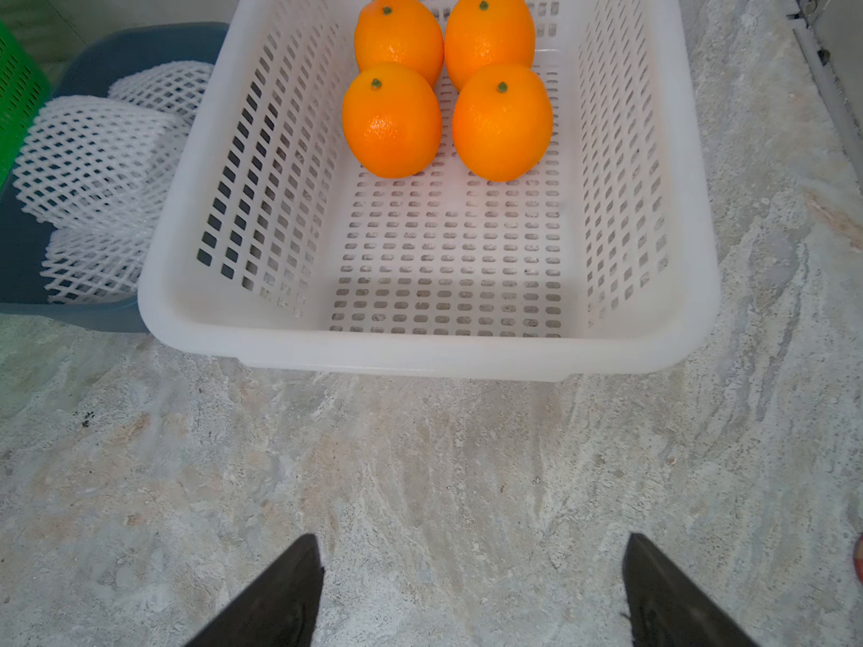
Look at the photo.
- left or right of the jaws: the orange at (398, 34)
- left
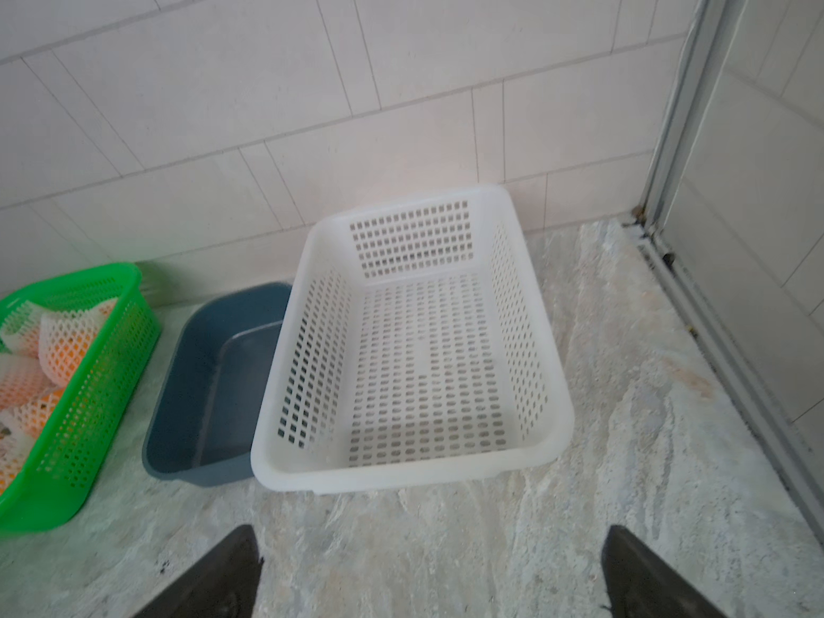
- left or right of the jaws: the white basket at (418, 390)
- left
